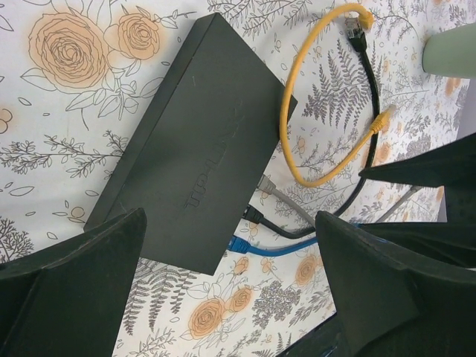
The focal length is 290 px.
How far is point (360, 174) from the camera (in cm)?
26.0
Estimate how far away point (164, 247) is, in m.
0.195
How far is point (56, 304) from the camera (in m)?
0.076
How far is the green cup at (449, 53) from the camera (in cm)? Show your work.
Real size ≈ 6.1 cm
Endpoints: (449, 30), (449, 76)
Apparent size = 76 − 30 = 46 px
Depth = focal length × real size ÷ apparent size = 290 × 6.1 ÷ 46 = 38.5 cm
